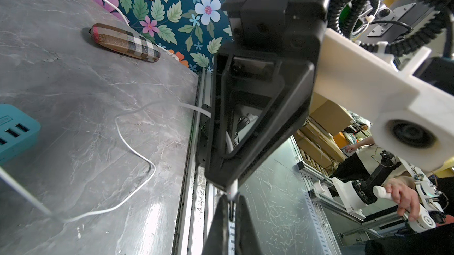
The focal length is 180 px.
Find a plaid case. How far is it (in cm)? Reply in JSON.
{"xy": [120, 41], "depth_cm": 42.4}
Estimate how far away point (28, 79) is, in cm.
27.2
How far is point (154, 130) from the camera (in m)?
0.378
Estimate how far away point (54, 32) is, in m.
0.355
